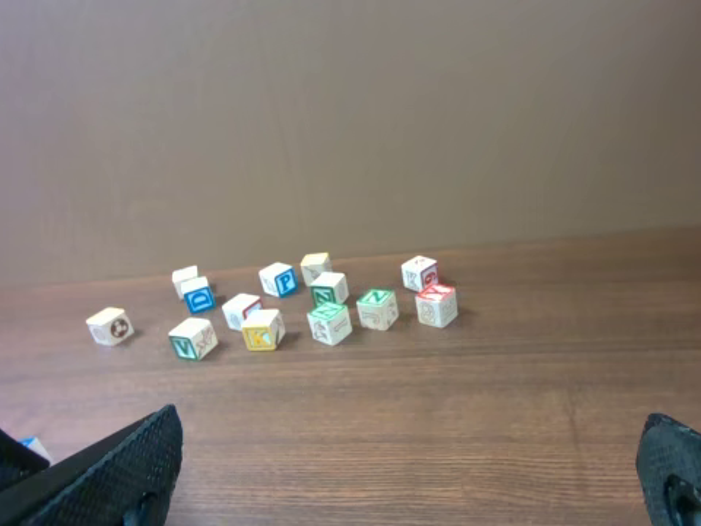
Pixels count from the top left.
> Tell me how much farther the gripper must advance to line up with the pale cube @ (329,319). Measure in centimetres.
32.1 cm
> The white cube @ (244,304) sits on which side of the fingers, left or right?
Left
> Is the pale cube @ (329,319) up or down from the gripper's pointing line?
Down
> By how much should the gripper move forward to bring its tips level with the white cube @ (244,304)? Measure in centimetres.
36.7 cm
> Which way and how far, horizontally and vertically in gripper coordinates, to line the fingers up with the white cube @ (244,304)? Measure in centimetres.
Left by 17.9 cm, then down by 17.9 cm
